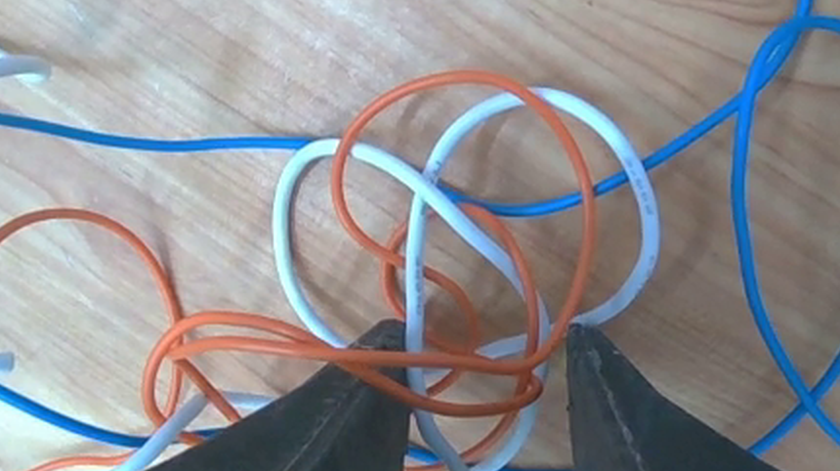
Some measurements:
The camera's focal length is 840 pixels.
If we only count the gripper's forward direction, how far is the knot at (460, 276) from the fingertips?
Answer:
0.4 inches
